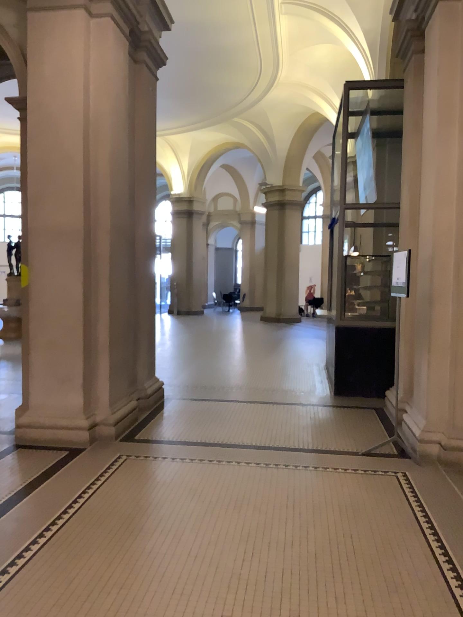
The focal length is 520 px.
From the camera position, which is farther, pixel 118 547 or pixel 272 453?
pixel 272 453

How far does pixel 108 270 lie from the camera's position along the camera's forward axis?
4949 mm

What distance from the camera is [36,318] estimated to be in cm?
476

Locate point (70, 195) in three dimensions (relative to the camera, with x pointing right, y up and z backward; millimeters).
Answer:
(-1490, 989, -4805)

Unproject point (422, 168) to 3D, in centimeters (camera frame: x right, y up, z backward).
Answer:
(169, 118, -459)

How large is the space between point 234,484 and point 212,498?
0.30 m

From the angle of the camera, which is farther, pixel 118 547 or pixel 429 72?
pixel 429 72

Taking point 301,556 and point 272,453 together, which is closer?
point 301,556

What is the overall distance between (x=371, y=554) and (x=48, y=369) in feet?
10.6

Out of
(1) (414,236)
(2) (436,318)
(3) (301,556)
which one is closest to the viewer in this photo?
(3) (301,556)

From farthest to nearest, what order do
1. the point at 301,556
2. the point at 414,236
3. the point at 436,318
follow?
the point at 414,236, the point at 436,318, the point at 301,556

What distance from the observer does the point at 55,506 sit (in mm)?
3459

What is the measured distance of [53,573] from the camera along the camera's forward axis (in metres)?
2.67

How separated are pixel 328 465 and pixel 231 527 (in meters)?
1.35

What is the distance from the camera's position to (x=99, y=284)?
4910 millimetres

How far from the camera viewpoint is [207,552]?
9.60 feet

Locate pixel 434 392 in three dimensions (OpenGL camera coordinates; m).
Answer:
(1.76, -0.79, -4.48)

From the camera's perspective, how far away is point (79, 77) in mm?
4723

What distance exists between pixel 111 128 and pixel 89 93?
0.34 metres

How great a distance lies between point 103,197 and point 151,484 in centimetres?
262

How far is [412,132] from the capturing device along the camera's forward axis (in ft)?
15.8

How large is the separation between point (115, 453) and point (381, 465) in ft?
7.42

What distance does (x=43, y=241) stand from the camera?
4738 millimetres
